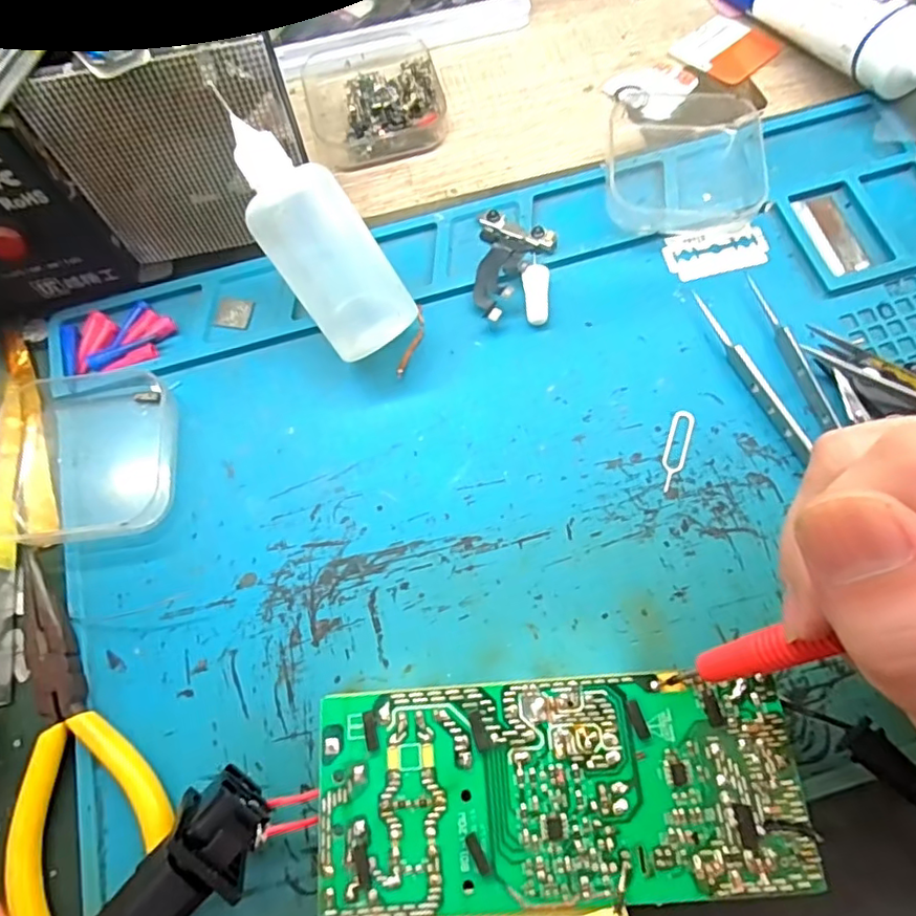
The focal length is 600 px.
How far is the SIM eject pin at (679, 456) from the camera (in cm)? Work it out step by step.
Opposite edges: (685, 410), (664, 493)
Real span ≈ 3.2 cm
Span in pixels = √((685 - 664)² + (493 - 410)²) = 86 px
Depth = focal length · real span / span in pixels = 600 · 3.2 / 86 = 22.3 cm
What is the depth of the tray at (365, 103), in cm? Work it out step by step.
Opposite edges: (308, 118), (441, 85)
Real span ≈ 6.4 cm
Span in pixels = √((441 - 308)² + (118 - 85)²) = 137 px
Depth = focal length · real span / span in pixels = 600 · 6.4 / 137 = 28.0 cm
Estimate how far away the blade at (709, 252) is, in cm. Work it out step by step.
Opposite edges: (664, 262), (767, 241)
Real span ≈ 4.4 cm
Span in pixels = √((767 - 664)² + (262 - 241)²) = 105 px
Depth = focal length · real span / span in pixels = 600 · 4.4 / 105 = 25.1 cm
